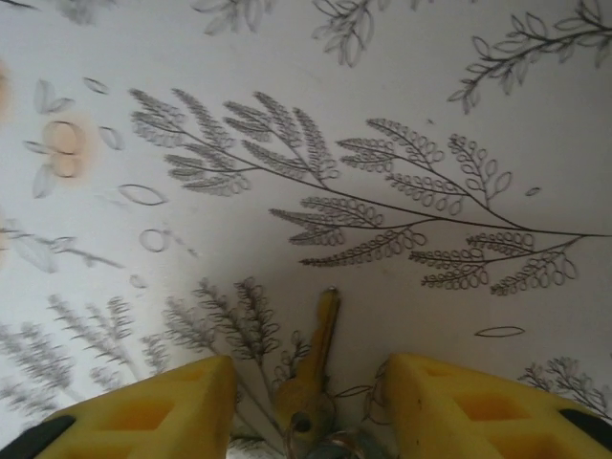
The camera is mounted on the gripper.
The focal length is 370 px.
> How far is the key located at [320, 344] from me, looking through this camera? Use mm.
91 mm
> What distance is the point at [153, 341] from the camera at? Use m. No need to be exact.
0.10 m
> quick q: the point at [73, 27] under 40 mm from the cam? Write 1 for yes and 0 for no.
0
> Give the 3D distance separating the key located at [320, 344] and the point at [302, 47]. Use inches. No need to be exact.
3 in
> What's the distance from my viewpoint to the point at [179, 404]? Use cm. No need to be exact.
7 cm
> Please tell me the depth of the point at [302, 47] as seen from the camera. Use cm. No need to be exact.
8 cm
